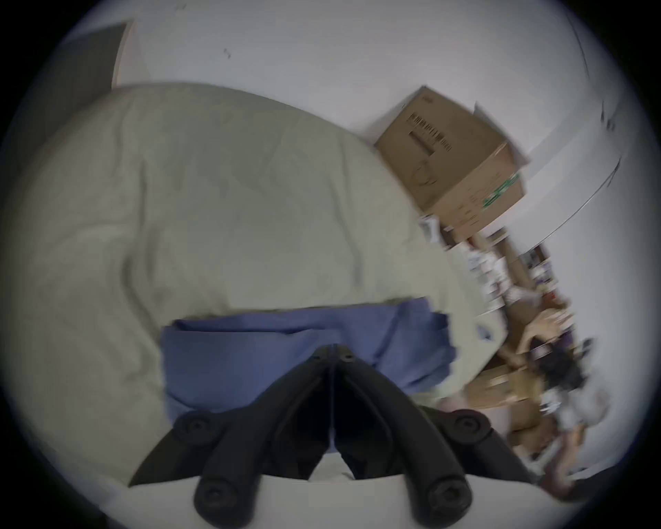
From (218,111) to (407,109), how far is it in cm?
93.9

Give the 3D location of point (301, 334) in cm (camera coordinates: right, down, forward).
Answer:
(-3.8, 8.9, 24.0)

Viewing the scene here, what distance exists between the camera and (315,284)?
29.2 centimetres

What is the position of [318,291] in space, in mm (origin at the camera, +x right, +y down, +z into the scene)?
(-18, 38, 289)

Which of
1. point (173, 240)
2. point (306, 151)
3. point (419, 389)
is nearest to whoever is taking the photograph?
point (173, 240)

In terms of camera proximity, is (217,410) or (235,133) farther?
(235,133)

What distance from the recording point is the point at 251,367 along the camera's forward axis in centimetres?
18.8

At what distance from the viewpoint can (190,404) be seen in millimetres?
133

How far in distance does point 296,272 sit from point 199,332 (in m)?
0.16

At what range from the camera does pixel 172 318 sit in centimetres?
16.6

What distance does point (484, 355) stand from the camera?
46.8 cm

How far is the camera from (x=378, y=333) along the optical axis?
0.980ft

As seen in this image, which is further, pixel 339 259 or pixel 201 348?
pixel 339 259

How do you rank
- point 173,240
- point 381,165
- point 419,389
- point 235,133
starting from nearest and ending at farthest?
point 173,240 < point 419,389 < point 235,133 < point 381,165

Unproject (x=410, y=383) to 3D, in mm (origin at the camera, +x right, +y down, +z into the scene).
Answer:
(130, 193, 267)

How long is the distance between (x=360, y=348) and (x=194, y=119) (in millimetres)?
660

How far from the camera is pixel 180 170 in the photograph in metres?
0.26

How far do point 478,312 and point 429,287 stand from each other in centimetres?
29.6

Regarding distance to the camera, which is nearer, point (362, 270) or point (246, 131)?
point (362, 270)

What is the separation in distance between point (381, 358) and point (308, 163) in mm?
479

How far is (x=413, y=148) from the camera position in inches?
30.67

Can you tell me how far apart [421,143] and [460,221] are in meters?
0.42

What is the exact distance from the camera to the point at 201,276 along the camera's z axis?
209mm
